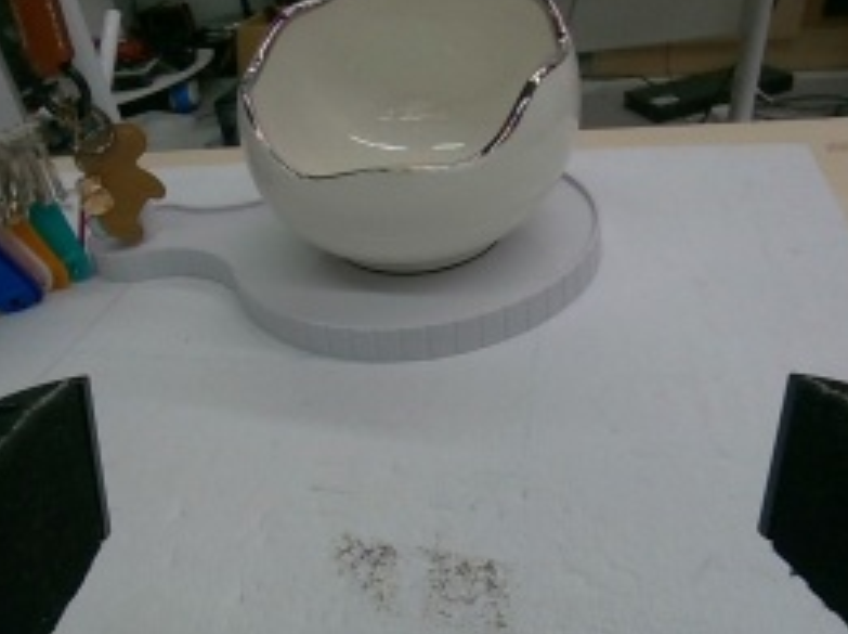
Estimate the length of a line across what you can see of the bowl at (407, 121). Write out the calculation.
Actual span ≈ 12.3 cm
Edge pixels: (242, 130), (573, 130)
Span in the image = 573 - 242 = 331 px
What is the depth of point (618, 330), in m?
0.266
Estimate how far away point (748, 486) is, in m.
0.202
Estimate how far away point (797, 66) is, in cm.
208.5
